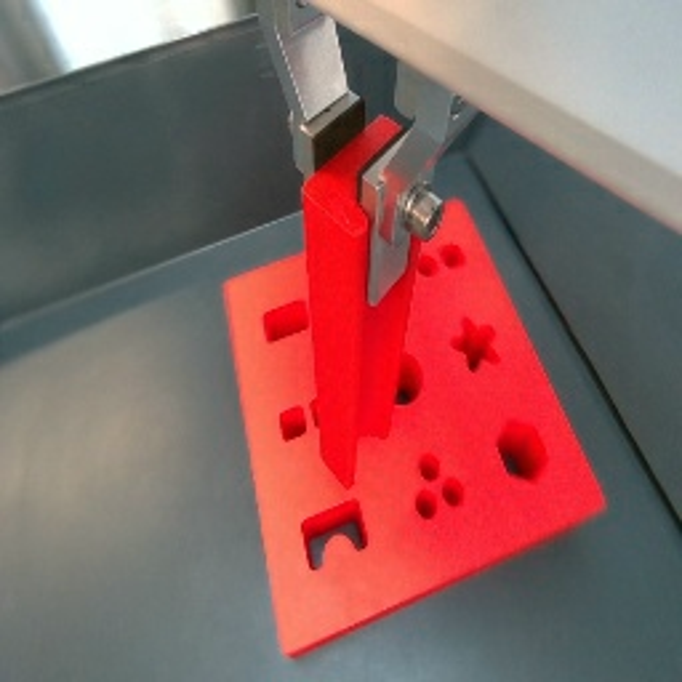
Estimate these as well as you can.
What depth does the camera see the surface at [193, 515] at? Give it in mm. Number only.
338
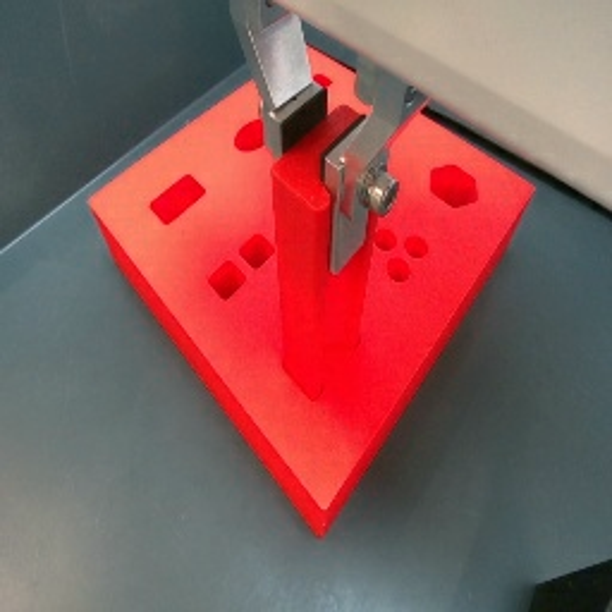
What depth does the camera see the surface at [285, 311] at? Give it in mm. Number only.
169
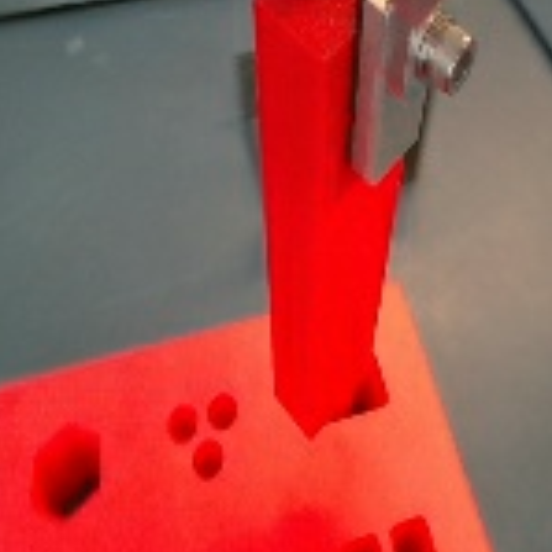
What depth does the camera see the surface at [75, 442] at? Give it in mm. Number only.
305
